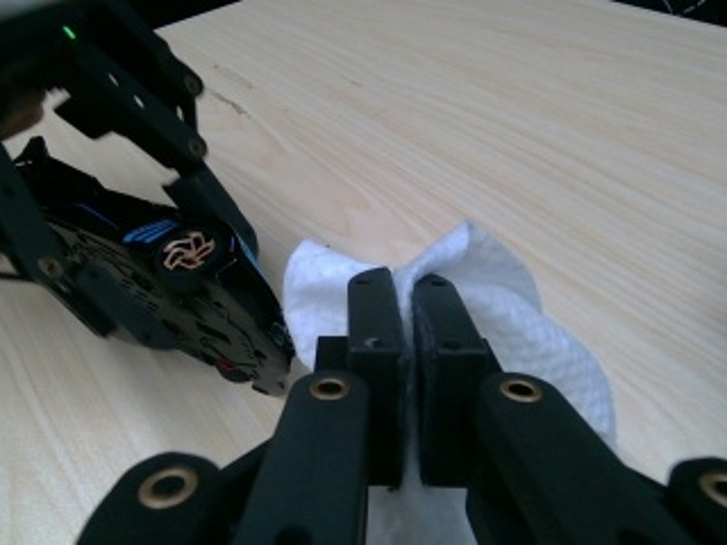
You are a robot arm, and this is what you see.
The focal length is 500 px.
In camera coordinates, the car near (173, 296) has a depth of 157 mm.
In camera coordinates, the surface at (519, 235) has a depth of 242 mm.
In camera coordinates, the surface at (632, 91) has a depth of 331 mm.
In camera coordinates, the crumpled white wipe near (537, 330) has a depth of 105 mm.
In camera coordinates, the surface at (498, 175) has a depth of 275 mm.
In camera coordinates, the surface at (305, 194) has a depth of 273 mm.
